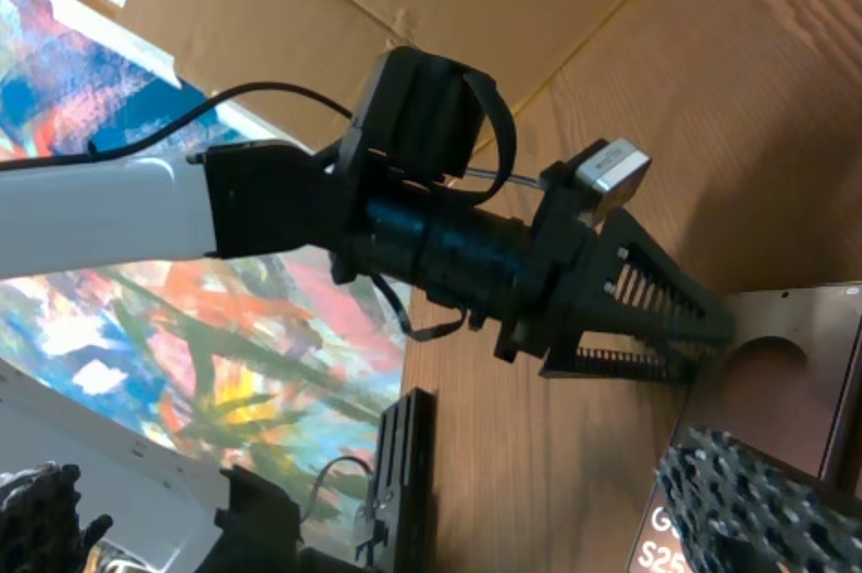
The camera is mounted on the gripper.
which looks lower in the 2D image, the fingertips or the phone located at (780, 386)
The fingertips are lower in the 2D image.

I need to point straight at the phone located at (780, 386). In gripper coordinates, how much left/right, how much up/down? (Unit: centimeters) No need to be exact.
Move 20 centimeters to the right and 9 centimeters down.

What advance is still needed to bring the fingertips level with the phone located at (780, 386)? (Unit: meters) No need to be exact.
Approx. 0.16 meters.

